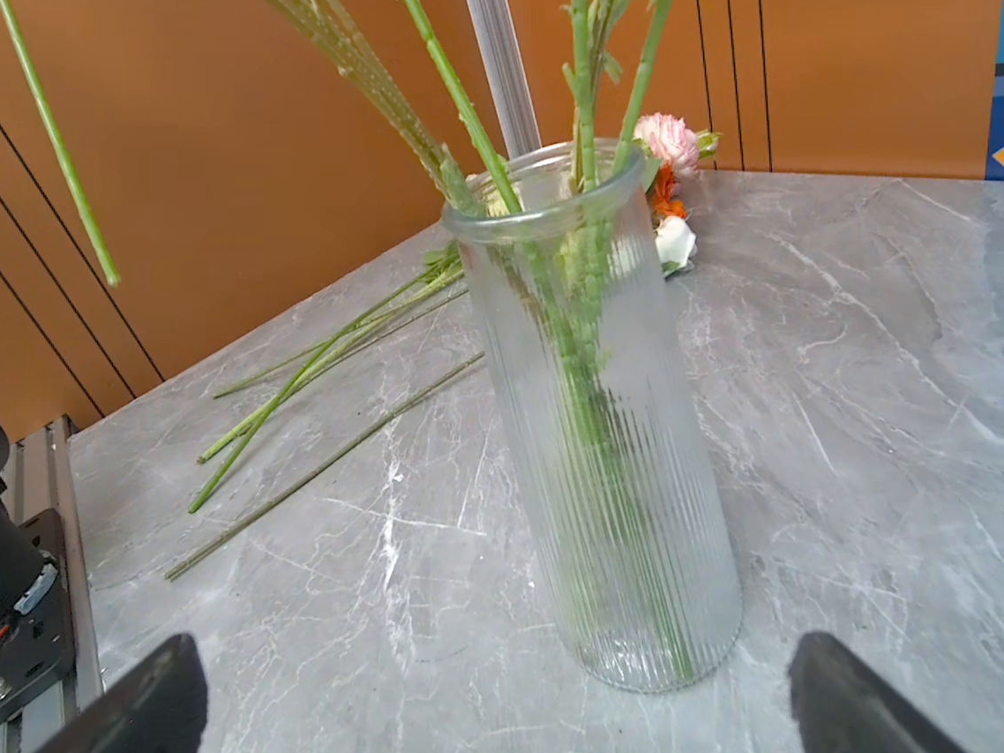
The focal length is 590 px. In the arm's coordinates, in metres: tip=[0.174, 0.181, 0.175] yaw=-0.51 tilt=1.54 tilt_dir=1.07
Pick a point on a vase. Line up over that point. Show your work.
Vase: at (560, 264)
Where the gripper would land: below the image
Offset right in the image ≈ 0.027 m
Offset up in the image ≈ 0.104 m
Image right, in the arm's axes = (cos(yaw), sin(yaw)) = (cos(-0.51), sin(-0.51)) = (0.873, -0.488)
Image up, in the arm's axes = (-sin(yaw), cos(yaw)) = (0.488, 0.873)
Move = offset right * image right + offset up * image up = 0.027 * (0.873, -0.488) + 0.104 * (0.488, 0.873) = (0.074, 0.078) m
Target = tip + move = (0.174, 0.181) + (0.074, 0.078) = (0.248, 0.259) m
Length of the move = sqrt(0.074^2 + 0.078^2) = 0.108 m
Lined up before moving (within 0.02 m)? 0.108 >= 0.02, so no
